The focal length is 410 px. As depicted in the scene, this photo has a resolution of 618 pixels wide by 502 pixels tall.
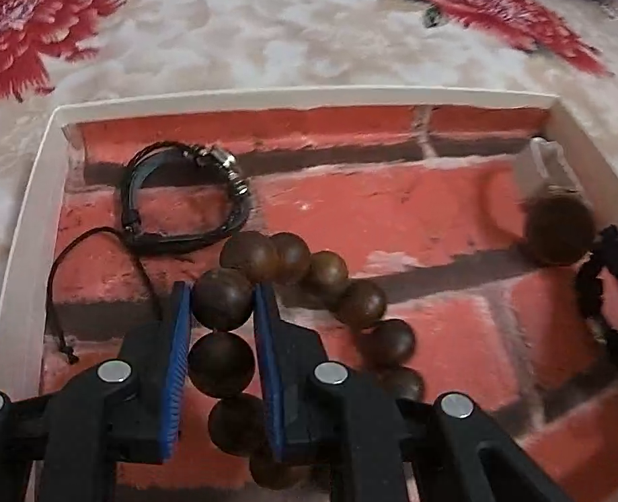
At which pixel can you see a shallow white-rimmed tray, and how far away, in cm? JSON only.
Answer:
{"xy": [23, 228], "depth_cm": 13.6}

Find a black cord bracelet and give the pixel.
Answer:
[185,198]

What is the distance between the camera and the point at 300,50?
0.287 metres

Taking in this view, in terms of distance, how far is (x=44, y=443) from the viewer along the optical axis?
58 mm

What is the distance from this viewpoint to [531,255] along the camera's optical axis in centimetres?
20.7

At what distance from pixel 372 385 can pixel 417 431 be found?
0.013 meters

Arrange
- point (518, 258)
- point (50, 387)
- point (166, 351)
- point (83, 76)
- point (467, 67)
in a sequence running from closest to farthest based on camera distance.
point (166, 351) < point (50, 387) < point (518, 258) < point (83, 76) < point (467, 67)

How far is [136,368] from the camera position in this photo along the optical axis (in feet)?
0.250

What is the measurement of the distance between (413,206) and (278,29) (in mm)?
195

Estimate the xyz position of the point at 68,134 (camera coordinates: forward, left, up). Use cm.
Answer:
(18.4, 12.4, 5.9)

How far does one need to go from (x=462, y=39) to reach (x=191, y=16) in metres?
0.251

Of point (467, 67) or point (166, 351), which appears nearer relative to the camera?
point (166, 351)

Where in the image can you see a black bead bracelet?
(592, 302)

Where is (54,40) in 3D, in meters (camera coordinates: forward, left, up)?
(0.275, 0.214, 0.180)

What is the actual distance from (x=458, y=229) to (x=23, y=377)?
208 millimetres

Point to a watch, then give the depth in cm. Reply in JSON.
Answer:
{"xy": [558, 228], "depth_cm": 19.1}

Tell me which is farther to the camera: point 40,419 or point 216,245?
point 216,245

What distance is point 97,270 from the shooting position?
16.4 centimetres

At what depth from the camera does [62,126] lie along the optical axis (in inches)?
7.02

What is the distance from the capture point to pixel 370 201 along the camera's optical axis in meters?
0.210

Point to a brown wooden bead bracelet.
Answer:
[363, 306]

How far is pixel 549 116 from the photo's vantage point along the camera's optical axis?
0.262 m
